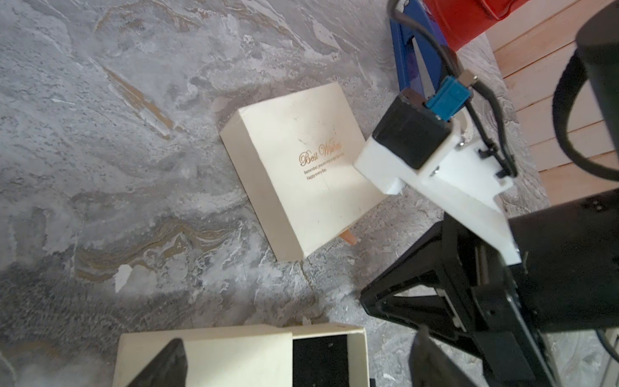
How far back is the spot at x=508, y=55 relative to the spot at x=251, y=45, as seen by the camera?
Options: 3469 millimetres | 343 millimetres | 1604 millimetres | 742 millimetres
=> 343 millimetres
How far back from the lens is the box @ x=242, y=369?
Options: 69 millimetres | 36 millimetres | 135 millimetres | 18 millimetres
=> 135 millimetres
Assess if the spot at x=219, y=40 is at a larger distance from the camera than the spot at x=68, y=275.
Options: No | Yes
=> Yes
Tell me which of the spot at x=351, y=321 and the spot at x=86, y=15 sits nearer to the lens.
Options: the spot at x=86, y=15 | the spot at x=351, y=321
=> the spot at x=86, y=15
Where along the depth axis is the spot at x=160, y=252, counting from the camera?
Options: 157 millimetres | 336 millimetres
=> 157 millimetres
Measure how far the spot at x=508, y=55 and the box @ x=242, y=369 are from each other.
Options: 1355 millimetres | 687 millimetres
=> 687 millimetres
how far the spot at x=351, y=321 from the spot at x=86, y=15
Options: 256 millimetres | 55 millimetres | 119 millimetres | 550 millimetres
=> 256 millimetres
